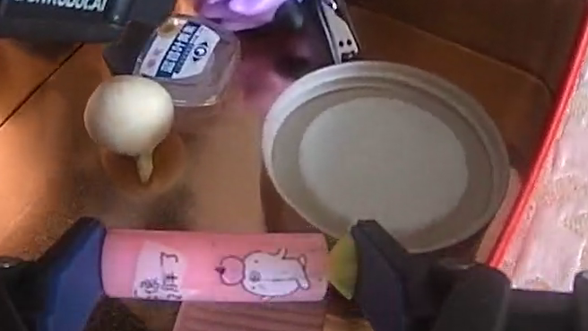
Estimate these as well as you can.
- In standard image pixel coordinates, would the check x(the round white lid) > x(the pink tube) pass?
= yes
- If this photo were flipped horizontally, left to right, would the cream knob be on the left or right side of the round white lid?
= right
- Which of the cream knob or the pink tube survives longer if the picture is cropped upward from its bottom?
= the cream knob
- Towing the cream knob and the pink tube away from the lens together, is the pink tube the trailing one?
= yes
- Would the cream knob lead if the pink tube and the cream knob got reeled in toward the camera together?
= no
